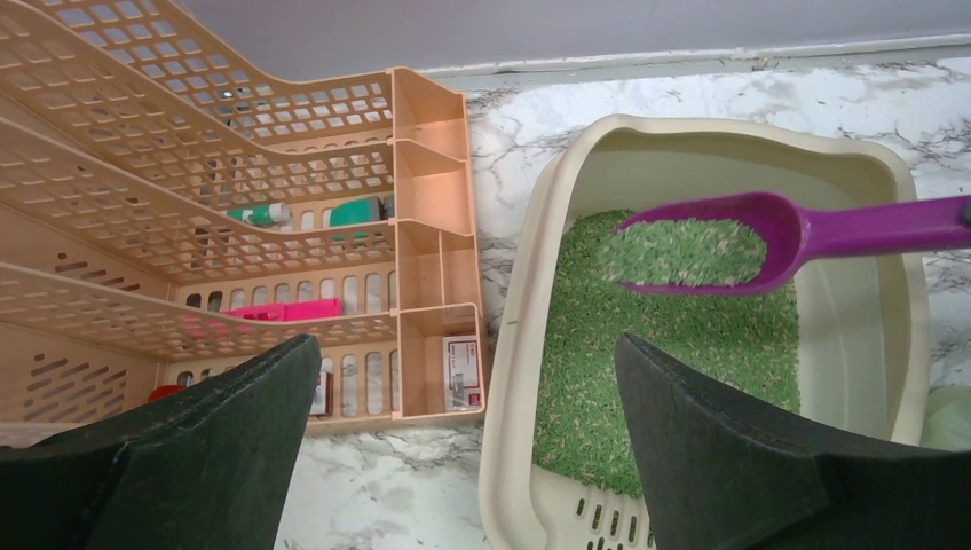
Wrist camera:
Compared with the jaws, is the magenta handle on the left or the right? Right
My fingers vs the litter box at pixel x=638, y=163: how far apart, left to right? 0.14 meters to the right
What distance is the litter box from the camera at? 0.43 meters
After going 0.047 meters forward, am I still short of the magenta handle? Reply YES or NO. YES
